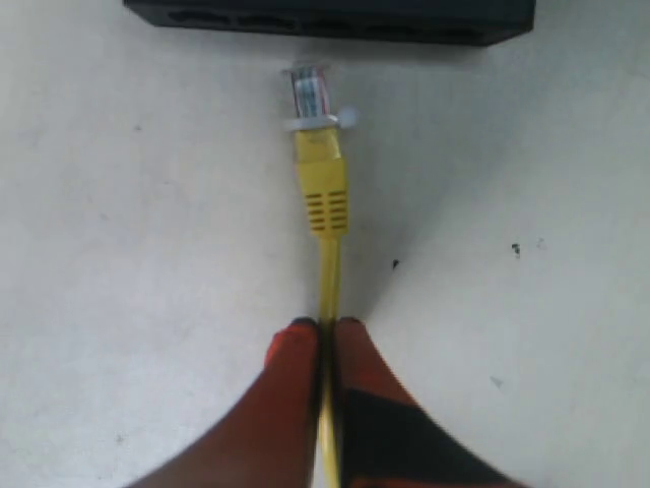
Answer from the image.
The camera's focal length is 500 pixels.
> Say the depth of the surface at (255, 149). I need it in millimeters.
125 millimeters
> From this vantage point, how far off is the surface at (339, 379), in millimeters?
89 millimeters
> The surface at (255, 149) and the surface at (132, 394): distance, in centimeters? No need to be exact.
7 centimeters
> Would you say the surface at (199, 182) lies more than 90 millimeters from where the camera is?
Yes
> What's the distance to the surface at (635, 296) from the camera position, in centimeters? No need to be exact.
14 centimeters
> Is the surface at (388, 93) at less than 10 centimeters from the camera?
No
